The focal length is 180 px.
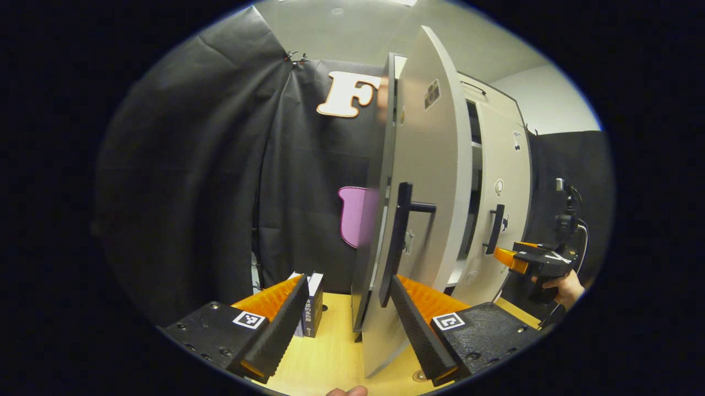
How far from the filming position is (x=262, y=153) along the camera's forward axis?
564 millimetres

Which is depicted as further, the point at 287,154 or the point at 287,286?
the point at 287,154

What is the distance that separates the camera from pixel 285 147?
0.63 metres

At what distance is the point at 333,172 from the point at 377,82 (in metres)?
0.54

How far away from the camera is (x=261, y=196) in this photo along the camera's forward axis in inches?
23.72

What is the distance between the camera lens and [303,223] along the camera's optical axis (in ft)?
2.27

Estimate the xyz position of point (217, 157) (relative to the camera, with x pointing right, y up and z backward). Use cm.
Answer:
(-39.1, 14.4, -39.2)

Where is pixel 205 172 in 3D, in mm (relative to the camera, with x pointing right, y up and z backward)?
(-405, 88, -360)

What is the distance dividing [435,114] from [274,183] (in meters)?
0.60

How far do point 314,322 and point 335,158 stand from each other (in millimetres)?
668

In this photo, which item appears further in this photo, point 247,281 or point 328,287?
point 328,287

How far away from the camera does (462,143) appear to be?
11.1 centimetres

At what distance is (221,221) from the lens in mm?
459

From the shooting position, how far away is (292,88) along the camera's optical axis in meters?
0.62

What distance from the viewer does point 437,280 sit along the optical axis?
0.12 m

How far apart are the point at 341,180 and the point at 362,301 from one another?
486mm

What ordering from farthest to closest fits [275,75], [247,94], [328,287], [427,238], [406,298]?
[328,287] → [275,75] → [247,94] → [427,238] → [406,298]

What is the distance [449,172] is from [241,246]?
2.212 feet

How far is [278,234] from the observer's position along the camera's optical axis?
64.4 centimetres

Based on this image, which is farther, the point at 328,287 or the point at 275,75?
the point at 328,287

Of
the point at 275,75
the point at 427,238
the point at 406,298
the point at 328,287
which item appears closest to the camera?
the point at 406,298

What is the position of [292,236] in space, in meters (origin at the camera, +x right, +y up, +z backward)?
(-0.247, -0.173, -0.693)

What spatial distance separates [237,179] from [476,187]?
3.084 ft
